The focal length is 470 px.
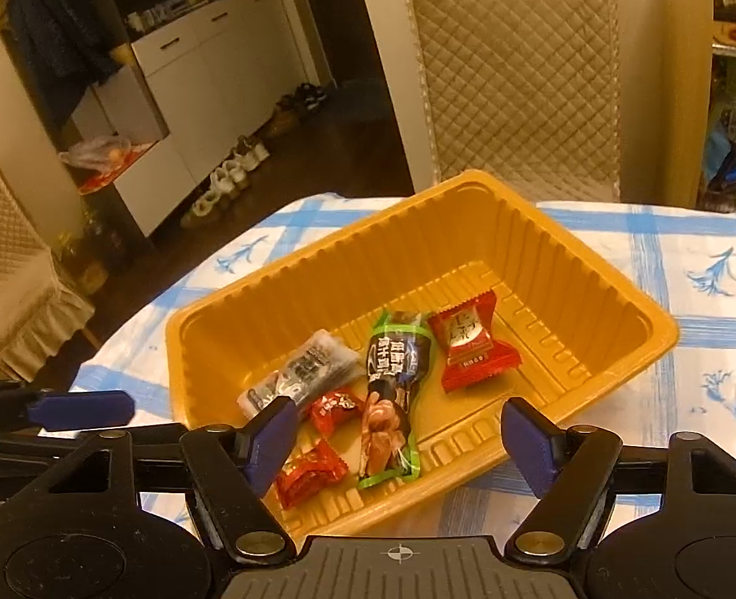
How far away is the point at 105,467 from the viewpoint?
0.258 ft

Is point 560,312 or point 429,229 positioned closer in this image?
point 560,312

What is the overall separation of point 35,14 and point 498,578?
2.285 meters

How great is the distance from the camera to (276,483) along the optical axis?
269 mm

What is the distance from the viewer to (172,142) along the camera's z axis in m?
2.037

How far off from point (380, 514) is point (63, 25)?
7.354 ft

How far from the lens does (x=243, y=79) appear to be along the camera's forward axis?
7.768 feet

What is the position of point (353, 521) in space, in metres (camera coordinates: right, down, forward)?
(-0.007, 0.097, 0.193)

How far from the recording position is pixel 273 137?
2596mm

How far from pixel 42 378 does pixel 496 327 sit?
1751 millimetres

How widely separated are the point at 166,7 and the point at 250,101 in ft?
2.439

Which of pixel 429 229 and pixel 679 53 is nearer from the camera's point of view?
pixel 429 229

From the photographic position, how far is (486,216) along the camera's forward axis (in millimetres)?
353

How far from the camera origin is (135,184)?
6.231 ft

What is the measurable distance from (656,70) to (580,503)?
1189 millimetres

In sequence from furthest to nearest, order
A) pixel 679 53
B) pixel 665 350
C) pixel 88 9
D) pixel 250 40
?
1. pixel 250 40
2. pixel 88 9
3. pixel 679 53
4. pixel 665 350

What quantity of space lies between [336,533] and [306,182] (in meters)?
2.087

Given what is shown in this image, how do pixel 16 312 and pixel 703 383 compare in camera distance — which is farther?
pixel 16 312

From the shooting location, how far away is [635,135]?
103.0 cm

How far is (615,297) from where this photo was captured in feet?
0.803

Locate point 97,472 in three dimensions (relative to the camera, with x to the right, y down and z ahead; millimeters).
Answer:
(-53, 33, 77)

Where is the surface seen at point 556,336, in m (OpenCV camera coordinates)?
(0.128, 0.025, 0.307)

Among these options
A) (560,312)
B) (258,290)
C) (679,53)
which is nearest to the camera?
(560,312)
